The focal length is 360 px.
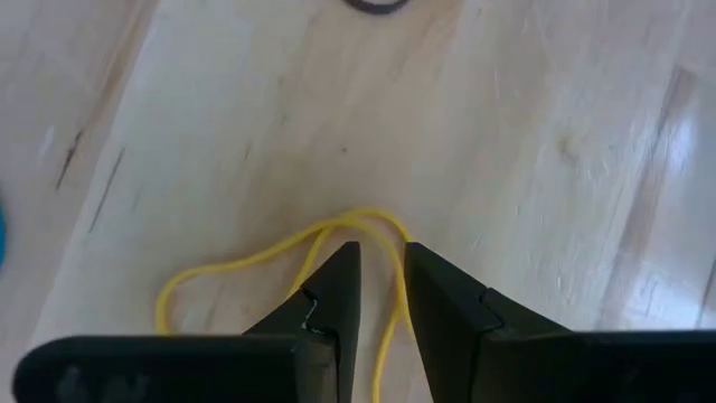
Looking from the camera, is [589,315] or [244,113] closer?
[244,113]

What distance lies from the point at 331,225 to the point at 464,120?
58mm

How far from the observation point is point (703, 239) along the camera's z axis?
0.464ft

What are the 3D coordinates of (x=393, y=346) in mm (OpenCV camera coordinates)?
(12, 49, 121)

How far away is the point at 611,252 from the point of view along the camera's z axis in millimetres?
135

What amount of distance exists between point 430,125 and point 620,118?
7.5 cm

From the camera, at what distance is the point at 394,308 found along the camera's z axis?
0.121m

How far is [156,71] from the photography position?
10.8cm

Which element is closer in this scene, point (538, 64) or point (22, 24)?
point (22, 24)

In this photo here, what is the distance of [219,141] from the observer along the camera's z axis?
112mm

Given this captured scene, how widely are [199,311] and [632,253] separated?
155 mm

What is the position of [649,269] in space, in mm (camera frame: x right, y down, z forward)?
(112, 27, 138)

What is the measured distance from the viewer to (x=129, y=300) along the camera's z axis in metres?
0.108

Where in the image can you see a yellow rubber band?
[225,265]

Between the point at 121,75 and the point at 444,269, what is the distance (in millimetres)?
107

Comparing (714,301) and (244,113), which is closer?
(244,113)

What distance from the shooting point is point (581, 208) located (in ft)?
0.435

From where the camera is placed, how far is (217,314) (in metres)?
0.112
